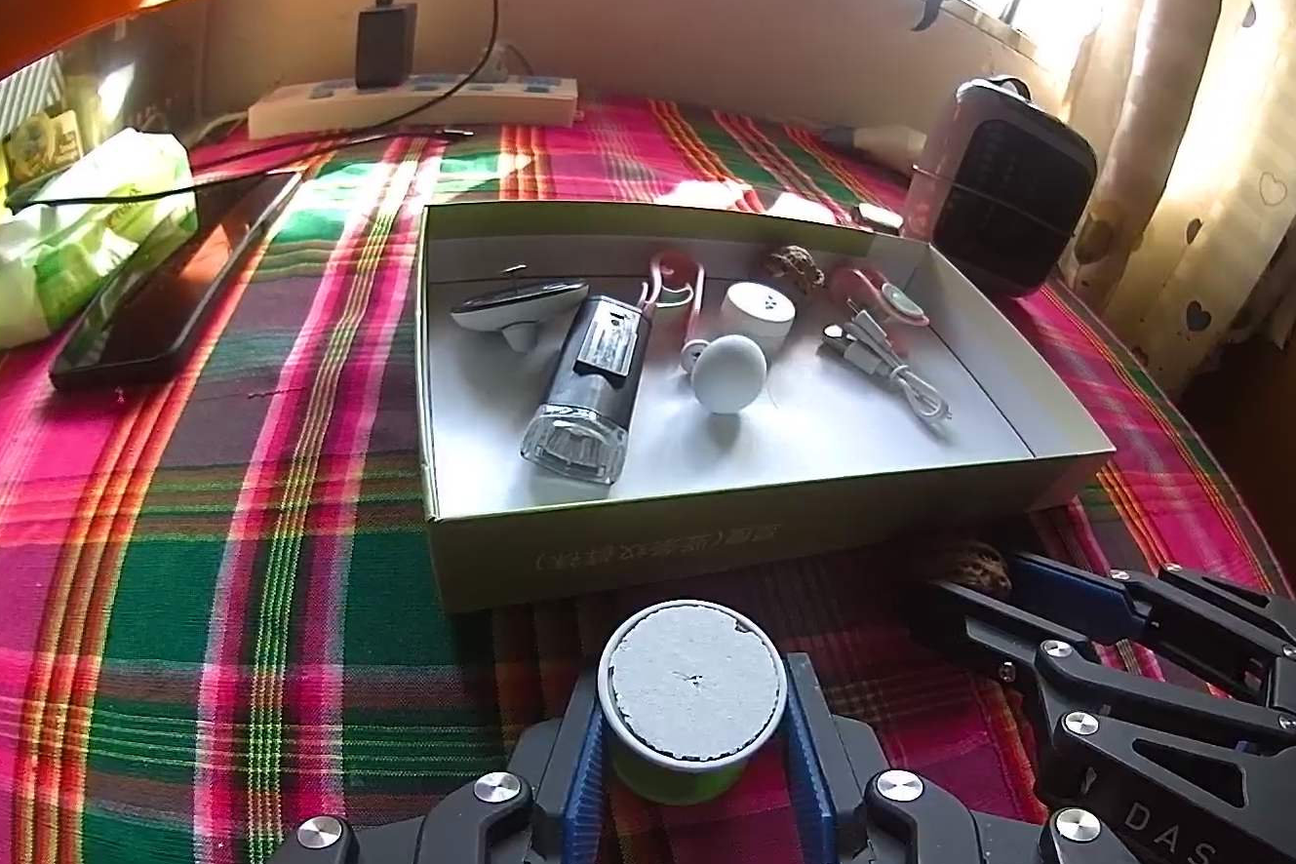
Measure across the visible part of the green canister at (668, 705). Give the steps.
Actual size ≈ 3.4 cm
Edge pixels: (602, 718), (788, 682)
Size in the image = √((788 - 602)² + (718 - 682)²) = 189 px
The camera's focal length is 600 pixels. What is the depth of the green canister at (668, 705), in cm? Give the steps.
Depth = focal length · actual size / size in the image = 600 · 3.4 / 189 = 10.8 cm
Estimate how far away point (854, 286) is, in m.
0.252
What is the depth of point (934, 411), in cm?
22.4
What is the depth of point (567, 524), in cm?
11.7
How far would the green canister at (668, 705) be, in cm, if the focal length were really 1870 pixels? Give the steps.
Depth = focal length · actual size / size in the image = 1870 · 3.4 / 189 = 33.6 cm
